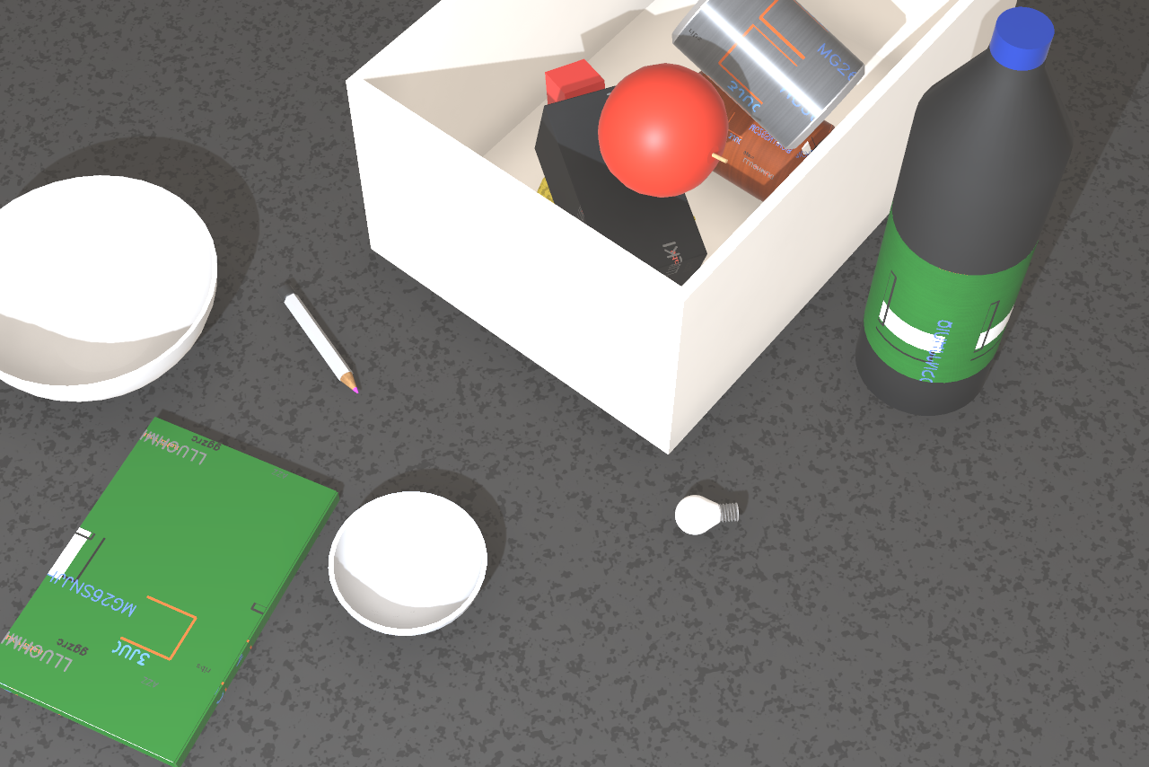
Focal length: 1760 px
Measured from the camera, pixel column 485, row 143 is 125.0 cm away.
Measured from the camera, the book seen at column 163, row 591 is 106.2 cm away.
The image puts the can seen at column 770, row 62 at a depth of 111.2 cm.
